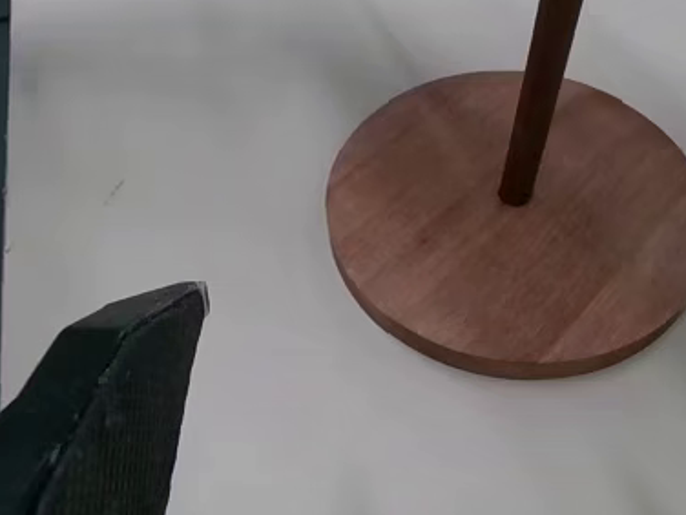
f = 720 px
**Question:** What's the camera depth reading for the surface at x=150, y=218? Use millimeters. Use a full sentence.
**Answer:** From the viewpoint of this photo, the surface at x=150, y=218 is 274 mm away.

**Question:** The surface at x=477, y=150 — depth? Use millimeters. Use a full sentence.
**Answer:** From the lens, the surface at x=477, y=150 is about 272 mm away.

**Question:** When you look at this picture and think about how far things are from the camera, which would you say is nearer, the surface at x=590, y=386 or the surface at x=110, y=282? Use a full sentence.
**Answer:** When the surface at x=590, y=386 and the surface at x=110, y=282 are compared by distance to the camera, the closer is the surface at x=590, y=386.

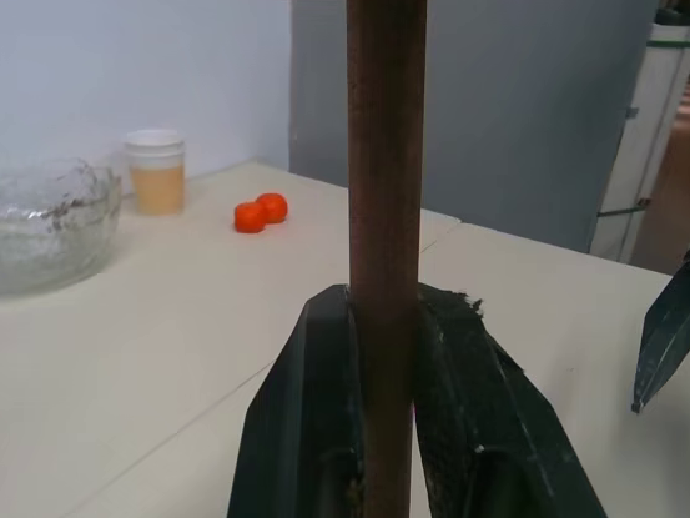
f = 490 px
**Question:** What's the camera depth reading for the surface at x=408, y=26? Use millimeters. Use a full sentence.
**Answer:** From the viewpoint of this photo, the surface at x=408, y=26 is 74 mm away.

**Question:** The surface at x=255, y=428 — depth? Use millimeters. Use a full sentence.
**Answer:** From the lens, the surface at x=255, y=428 is about 64 mm away.

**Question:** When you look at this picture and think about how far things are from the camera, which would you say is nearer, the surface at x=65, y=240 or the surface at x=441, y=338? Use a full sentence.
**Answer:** When the surface at x=65, y=240 and the surface at x=441, y=338 are compared by distance to the camera, the closer is the surface at x=441, y=338.

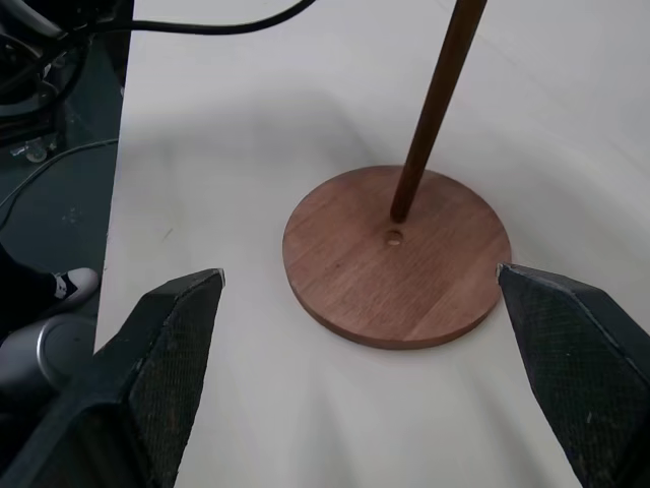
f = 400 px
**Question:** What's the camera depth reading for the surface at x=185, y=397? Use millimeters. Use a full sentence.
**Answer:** From the viewpoint of this photo, the surface at x=185, y=397 is 75 mm away.

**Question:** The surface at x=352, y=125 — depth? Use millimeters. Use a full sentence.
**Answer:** From the lens, the surface at x=352, y=125 is about 340 mm away.

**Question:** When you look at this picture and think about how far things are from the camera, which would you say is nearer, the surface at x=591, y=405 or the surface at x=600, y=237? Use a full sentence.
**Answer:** When the surface at x=591, y=405 and the surface at x=600, y=237 are compared by distance to the camera, the closer is the surface at x=591, y=405.

